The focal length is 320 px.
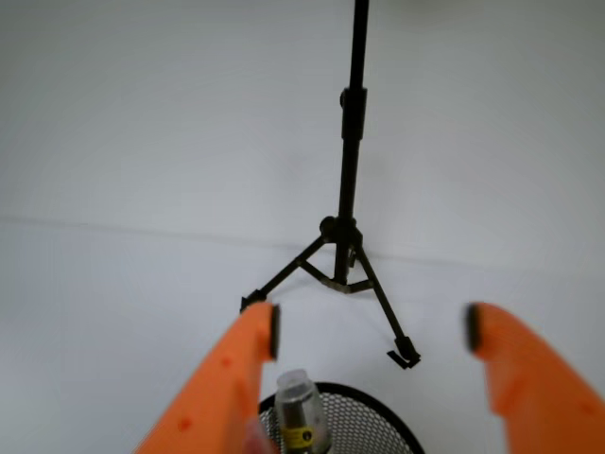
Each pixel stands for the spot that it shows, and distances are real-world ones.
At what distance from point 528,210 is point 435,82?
7.48 inches

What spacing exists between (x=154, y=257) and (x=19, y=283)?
154 millimetres

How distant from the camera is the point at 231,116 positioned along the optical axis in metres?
0.396

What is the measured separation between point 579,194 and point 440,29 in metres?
0.243

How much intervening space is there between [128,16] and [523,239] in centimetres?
54.1

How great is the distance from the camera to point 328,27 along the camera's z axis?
34.0cm

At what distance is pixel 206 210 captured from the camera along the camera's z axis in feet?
1.494

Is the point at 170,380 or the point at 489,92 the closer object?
the point at 170,380

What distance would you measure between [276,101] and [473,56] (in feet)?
0.701

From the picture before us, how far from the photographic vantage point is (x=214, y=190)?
0.441 meters

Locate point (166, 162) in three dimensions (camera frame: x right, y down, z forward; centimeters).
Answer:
(-19.7, -9.5, 43.6)

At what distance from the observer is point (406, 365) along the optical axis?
0.291 metres

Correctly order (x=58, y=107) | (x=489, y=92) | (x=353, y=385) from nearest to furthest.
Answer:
(x=353, y=385) → (x=489, y=92) → (x=58, y=107)

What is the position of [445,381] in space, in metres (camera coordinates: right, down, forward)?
(0.115, 0.129, 0.280)

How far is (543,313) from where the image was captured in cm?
35.0

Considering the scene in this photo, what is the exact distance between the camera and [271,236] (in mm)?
453

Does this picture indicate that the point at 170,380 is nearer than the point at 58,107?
Yes

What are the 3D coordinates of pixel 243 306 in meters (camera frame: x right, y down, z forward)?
(-0.076, 0.081, 0.352)

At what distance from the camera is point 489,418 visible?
25.2 centimetres

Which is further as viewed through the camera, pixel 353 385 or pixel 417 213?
pixel 417 213

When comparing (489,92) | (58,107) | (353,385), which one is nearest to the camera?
(353,385)

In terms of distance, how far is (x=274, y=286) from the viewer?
0.342 metres

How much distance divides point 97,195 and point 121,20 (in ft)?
0.777
